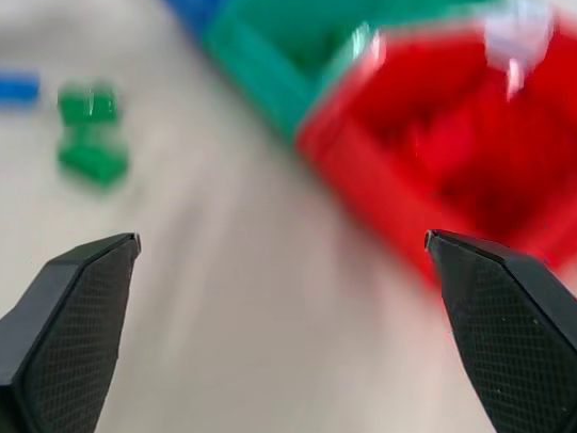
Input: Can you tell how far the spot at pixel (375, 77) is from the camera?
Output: That's 209 mm.
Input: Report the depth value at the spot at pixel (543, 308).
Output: Looks like 66 mm.
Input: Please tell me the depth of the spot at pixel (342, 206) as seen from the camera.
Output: It's about 231 mm away.
